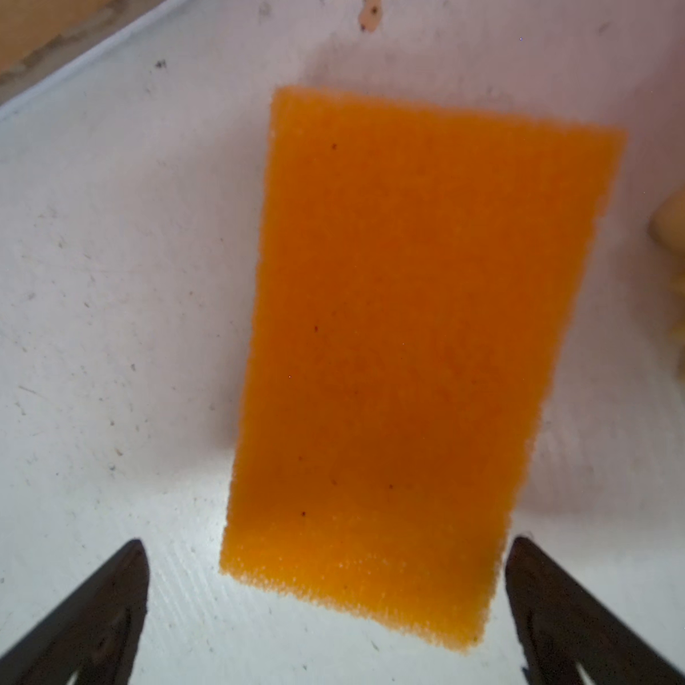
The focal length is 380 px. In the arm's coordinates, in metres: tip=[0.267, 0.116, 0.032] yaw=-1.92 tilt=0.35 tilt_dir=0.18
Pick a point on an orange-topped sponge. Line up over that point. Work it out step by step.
Orange-topped sponge: at (428, 212)
Where the gripper would land: (329, 552)
Error right in the picture ≈ 0.021 m
Error up in the picture ≈ 0.078 m
Picture right, in the arm's axes = (cos(yaw), sin(yaw)) = (cos(-1.92), sin(-1.92)) = (-0.342, -0.940)
Picture up, in the arm's axes = (-sin(yaw), cos(yaw)) = (0.940, -0.342)
Move = error right × picture right + error up × picture up = 0.021 × (-0.342, -0.940) + 0.078 × (0.940, -0.342) = (0.066, -0.046) m
New position = tip + move = (0.267, 0.116) + (0.066, -0.046) = (0.333, 0.070) m
Distance to move = √(0.066² + (-0.046)²) = 0.080 m
Already lined up (within 0.02 m)? 0.080 ≥ 0.02, so no
